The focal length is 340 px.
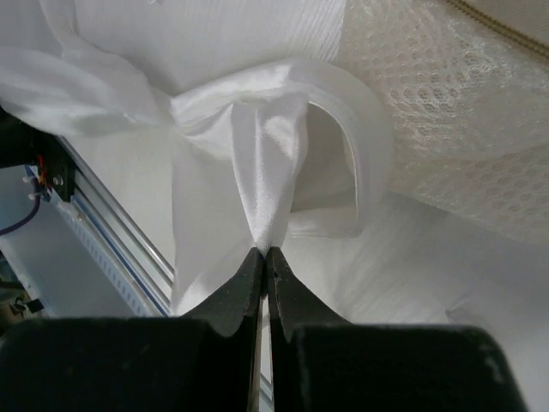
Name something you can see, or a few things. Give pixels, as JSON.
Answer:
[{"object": "bra", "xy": [258, 146]}]

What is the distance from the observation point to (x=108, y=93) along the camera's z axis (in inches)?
8.96

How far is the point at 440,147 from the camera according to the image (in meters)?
0.142

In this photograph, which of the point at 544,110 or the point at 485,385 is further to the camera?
the point at 544,110

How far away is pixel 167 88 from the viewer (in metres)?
0.249

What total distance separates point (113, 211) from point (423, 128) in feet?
1.119

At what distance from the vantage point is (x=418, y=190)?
15.2 cm

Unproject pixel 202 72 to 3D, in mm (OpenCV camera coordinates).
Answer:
(-48, -90, 221)

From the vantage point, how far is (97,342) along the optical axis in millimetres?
33

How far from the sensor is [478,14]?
121 millimetres

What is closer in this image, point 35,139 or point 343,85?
point 343,85

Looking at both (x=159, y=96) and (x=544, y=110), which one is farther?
(x=159, y=96)

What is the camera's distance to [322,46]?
16.4cm

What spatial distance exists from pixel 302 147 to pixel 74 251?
18.21 inches

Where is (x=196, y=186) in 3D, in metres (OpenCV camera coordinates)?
(-0.058, -0.017, 0.253)

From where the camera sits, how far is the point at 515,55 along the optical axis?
116 mm

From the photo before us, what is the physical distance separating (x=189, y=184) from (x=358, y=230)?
0.457 ft

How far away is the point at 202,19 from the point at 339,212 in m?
0.146
